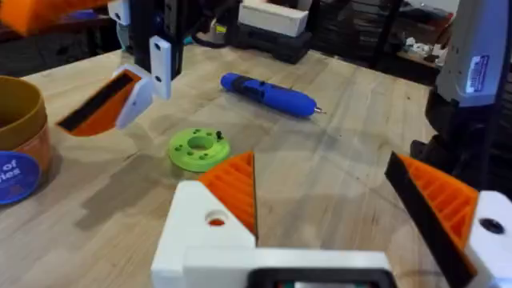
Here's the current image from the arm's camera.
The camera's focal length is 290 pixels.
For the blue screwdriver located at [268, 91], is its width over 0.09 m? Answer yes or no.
No
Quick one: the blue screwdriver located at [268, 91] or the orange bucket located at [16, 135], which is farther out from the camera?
blue screwdriver
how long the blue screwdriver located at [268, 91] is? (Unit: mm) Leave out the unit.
223
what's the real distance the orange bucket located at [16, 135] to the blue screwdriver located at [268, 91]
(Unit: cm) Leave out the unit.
40.4
